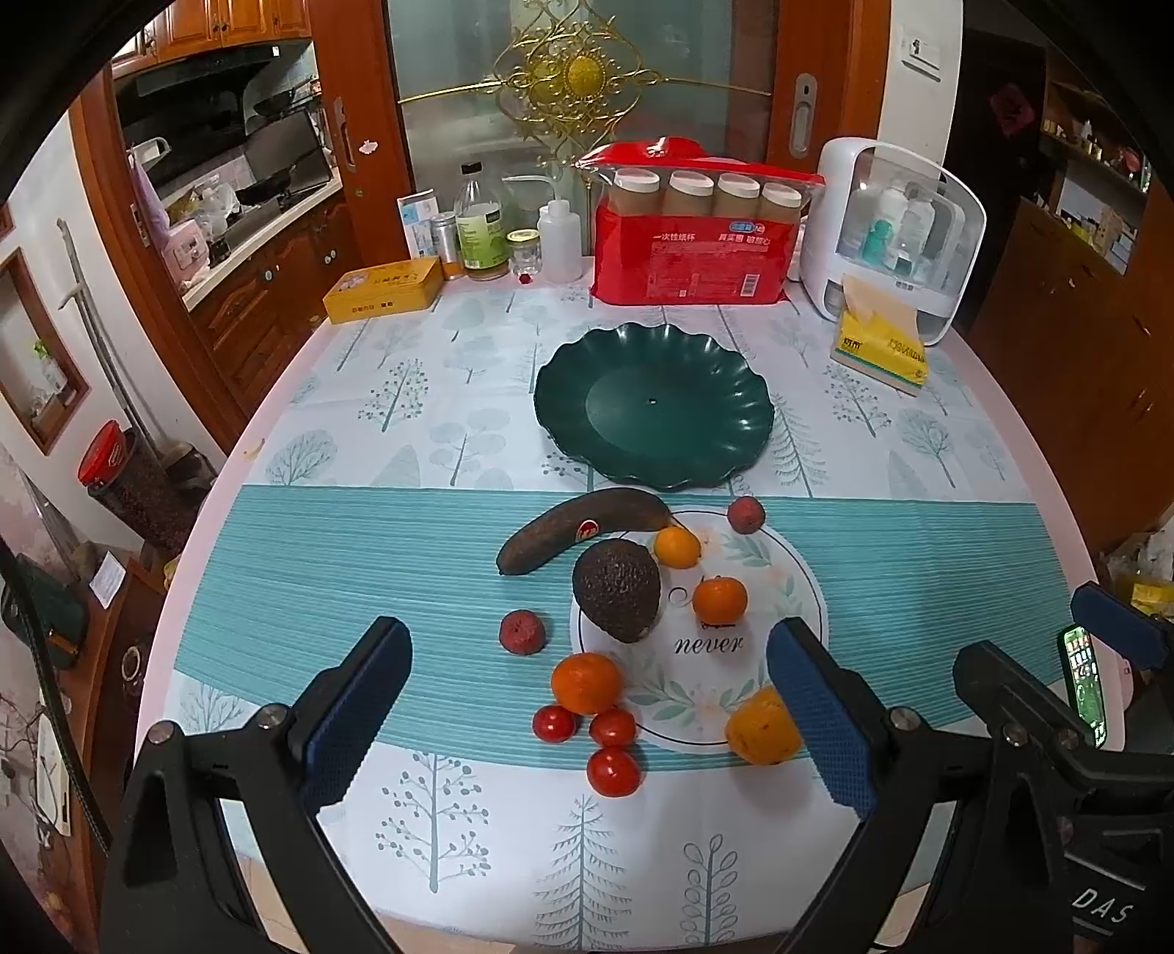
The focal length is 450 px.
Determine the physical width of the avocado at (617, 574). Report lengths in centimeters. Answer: Roughly 6.4 centimeters
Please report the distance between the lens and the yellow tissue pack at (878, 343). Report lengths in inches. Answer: Roughly 18.3 inches
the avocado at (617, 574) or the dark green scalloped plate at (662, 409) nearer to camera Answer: The avocado
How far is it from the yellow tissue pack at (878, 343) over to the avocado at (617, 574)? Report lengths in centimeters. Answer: Roughly 46.8 centimeters
